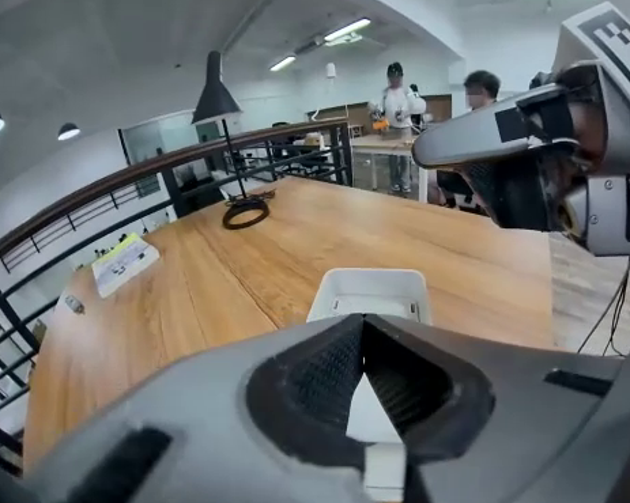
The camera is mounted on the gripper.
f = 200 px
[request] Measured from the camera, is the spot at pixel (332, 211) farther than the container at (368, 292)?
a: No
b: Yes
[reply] b
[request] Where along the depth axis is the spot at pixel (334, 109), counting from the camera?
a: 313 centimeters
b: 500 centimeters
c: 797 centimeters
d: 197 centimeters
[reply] b
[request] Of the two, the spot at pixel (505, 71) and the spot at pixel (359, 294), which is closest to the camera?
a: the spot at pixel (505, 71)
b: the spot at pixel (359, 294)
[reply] b
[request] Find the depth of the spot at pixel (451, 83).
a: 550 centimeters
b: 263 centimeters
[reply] b
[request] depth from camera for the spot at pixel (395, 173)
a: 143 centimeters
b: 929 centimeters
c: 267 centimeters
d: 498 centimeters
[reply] c
